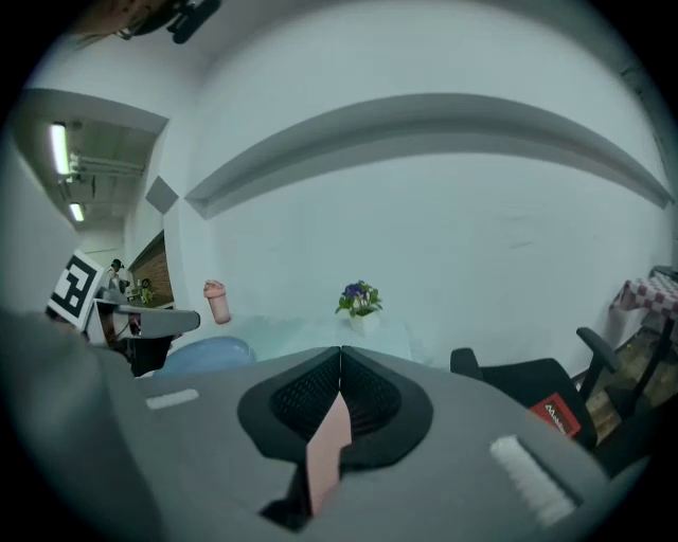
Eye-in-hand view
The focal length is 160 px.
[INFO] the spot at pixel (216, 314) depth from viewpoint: 55.8 centimeters
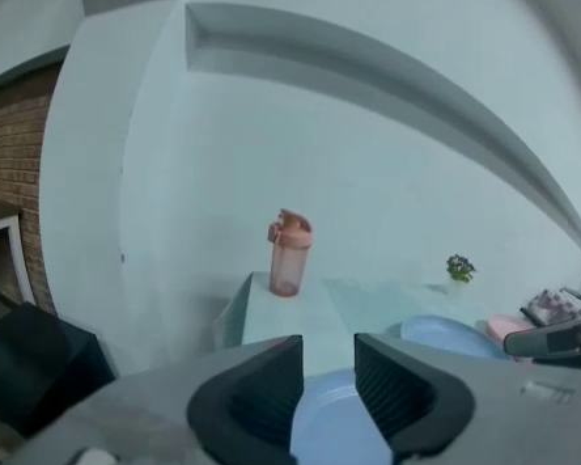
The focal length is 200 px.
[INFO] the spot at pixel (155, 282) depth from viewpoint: 62.3 centimeters
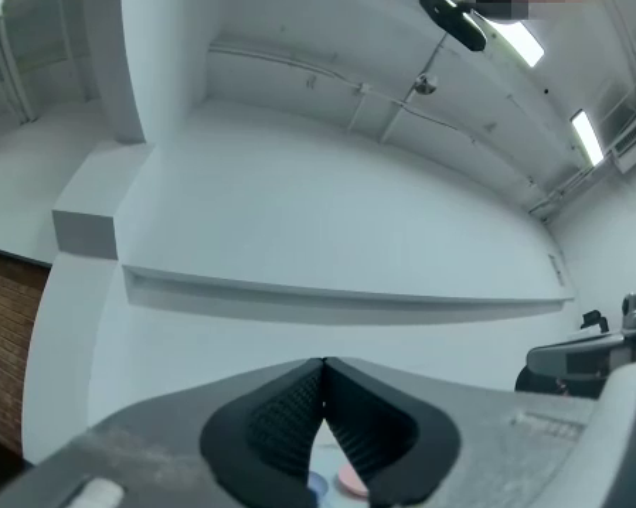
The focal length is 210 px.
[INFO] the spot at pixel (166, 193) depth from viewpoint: 101.4 centimeters
